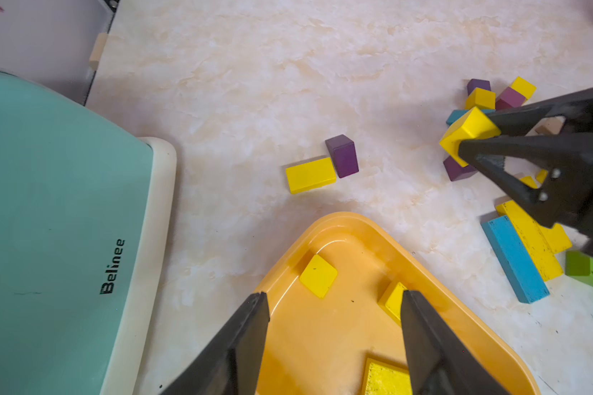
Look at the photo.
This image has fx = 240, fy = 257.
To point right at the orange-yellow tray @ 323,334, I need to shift 0.9 centimetres left and 16.9 centimetres down.
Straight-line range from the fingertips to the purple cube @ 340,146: 22.6 centimetres.
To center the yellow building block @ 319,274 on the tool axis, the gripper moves 1.4 centimetres left and 11.2 centimetres down.
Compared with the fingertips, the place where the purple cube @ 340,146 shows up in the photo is higher.
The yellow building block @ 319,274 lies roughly 15.9 centimetres from the fingertips.
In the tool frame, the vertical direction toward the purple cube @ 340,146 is down.
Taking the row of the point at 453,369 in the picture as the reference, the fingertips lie above it.
